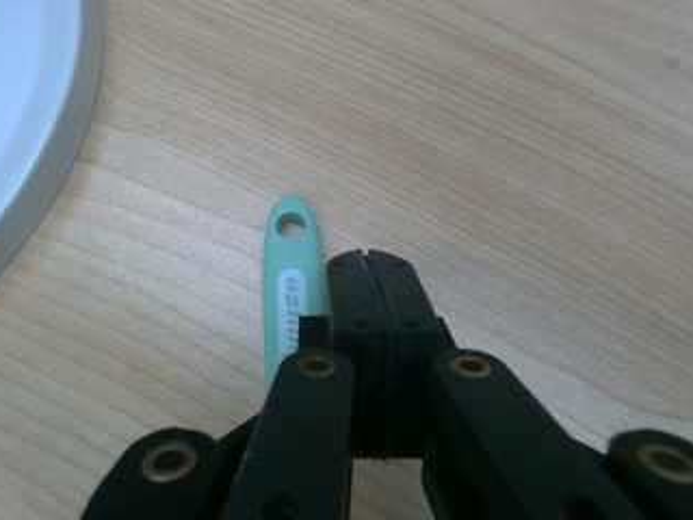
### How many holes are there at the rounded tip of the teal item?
Just one

### Which is closer to the camera if you compare the spot at pixel x=566, y=107 and the spot at pixel x=590, y=423?
spot at pixel x=590, y=423

### how far away is the spot at pixel x=87, y=217 from the green handle at pixel x=291, y=284
[millimetres]
63

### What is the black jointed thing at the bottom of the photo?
It is a gripper with two fingers.

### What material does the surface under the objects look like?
Wood

### From the camera, how far is the spot at pixel x=87, y=217? [millimetres]
128

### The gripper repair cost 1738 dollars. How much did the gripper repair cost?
The gripper repair cost 1738 dollars.

### For this image, determine the depth of the spot at pixel x=310, y=178. [millimetres]
131

